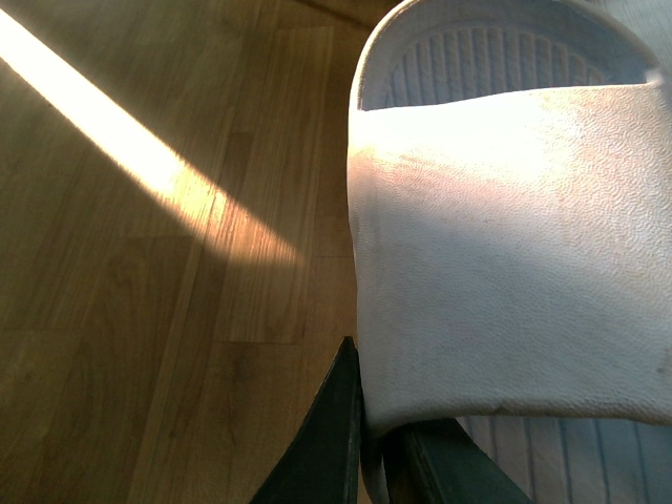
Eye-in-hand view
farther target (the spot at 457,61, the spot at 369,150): the spot at 457,61
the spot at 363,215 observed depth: 3.5 inches
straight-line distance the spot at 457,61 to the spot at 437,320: 3.6 inches
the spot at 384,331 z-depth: 3.0 inches
